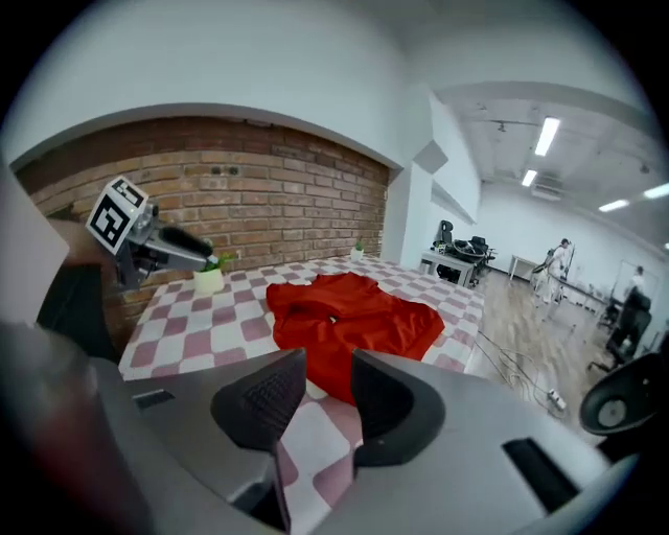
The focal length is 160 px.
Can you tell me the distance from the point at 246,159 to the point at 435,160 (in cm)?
130.8

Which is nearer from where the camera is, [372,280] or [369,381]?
[369,381]

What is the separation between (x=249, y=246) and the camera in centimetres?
66.8

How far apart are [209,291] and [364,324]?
1.648 ft

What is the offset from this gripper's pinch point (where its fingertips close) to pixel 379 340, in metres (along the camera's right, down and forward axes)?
(0.115, 0.089, 0.206)

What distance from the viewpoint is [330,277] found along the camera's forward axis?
0.63 metres

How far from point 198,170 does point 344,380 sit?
0.81 metres

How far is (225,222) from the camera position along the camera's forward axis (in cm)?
57.4

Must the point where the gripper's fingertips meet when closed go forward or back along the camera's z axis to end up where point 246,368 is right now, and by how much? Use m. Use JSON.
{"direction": "back", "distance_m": 0.035}

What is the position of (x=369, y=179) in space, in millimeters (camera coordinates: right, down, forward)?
(276, -651, 971)

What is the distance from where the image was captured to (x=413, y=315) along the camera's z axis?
15.36 inches

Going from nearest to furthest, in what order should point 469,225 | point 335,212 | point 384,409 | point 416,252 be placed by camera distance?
point 384,409 < point 335,212 < point 416,252 < point 469,225

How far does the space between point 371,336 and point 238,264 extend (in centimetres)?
63.6

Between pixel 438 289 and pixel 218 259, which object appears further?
pixel 438 289

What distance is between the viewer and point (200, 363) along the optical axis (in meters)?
0.22

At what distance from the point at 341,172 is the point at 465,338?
96.1 cm

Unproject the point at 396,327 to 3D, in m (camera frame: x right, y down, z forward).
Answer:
(0.156, 0.125, 0.338)

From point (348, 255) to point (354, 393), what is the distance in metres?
0.98

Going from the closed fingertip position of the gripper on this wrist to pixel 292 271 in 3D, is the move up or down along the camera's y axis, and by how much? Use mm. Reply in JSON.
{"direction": "up", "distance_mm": 64}

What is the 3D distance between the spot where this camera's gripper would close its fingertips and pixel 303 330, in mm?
252

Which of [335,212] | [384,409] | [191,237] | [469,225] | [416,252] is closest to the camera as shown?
[384,409]

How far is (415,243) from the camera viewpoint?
1.23 meters

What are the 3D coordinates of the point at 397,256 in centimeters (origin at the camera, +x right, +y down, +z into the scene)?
(53.5, -13.3, 117.0)

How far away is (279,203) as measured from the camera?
68.9cm

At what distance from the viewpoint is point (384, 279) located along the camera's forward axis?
0.68 m

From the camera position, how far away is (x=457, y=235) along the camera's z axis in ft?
9.54

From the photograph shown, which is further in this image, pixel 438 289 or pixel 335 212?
pixel 335 212
